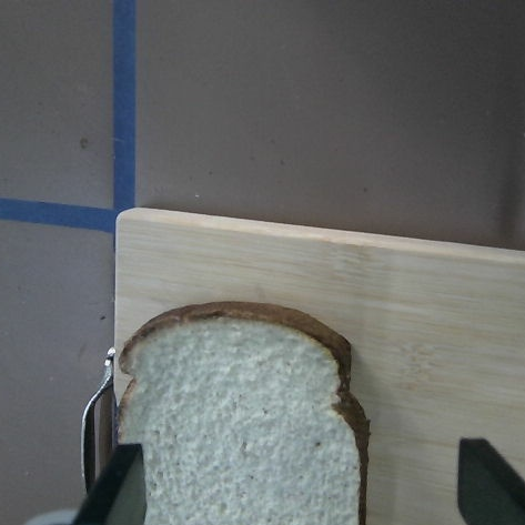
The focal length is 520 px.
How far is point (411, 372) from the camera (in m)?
0.192
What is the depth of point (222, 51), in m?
0.197
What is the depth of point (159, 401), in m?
0.206
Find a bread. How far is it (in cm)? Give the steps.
Location: (246, 419)
Endpoints: (120, 417), (365, 417)
Span in the image = 365 - 120 = 245 px
True span ≈ 9.8 cm
Depth = focal length · true span / span in the image = 520 · 9.8 / 245 = 20.8 cm
